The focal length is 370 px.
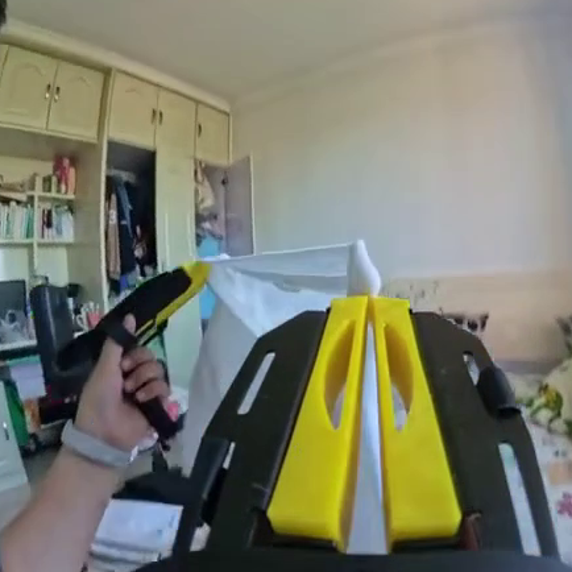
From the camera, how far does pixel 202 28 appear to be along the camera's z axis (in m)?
2.201

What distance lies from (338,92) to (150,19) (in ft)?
4.887

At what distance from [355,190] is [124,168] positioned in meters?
1.795

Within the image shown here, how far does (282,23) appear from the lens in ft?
7.256

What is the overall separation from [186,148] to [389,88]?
1662mm

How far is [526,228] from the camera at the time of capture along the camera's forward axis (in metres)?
1.960

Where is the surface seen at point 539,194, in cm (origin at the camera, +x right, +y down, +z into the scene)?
(153.9, -59.9, 189.9)

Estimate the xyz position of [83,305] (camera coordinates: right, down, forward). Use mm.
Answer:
(-1424, 115, 2444)

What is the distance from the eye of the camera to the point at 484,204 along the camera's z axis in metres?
2.115

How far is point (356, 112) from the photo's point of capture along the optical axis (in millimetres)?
2631

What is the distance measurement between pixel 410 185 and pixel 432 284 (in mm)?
709

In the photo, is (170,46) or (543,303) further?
(170,46)

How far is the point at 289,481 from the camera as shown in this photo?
6.5 cm

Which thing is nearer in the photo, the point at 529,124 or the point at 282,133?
the point at 529,124

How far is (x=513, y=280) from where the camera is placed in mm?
1985

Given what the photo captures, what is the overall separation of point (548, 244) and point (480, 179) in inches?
24.05

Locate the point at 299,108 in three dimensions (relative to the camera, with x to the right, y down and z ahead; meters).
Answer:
(0.071, -1.465, 2.909)

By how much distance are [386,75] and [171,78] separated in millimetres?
1689

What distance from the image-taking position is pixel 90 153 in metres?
2.465

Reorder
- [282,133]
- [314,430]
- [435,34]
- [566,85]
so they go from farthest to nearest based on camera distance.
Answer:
[282,133] > [435,34] > [566,85] > [314,430]

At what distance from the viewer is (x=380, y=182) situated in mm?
2539

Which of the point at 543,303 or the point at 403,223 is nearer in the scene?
the point at 543,303

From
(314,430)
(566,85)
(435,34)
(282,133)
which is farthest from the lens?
(282,133)
